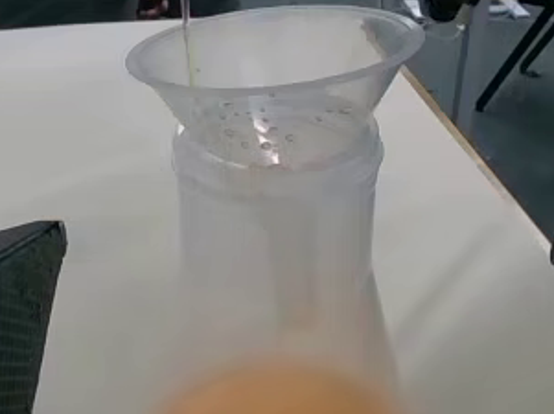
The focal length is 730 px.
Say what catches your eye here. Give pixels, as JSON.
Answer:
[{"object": "funnel", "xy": [273, 70]}, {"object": "milky clear bottle", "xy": [277, 311]}]

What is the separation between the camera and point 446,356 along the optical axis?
298 mm

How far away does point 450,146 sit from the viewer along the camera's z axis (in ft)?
1.561

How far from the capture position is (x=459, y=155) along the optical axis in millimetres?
465

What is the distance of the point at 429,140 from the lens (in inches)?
19.07
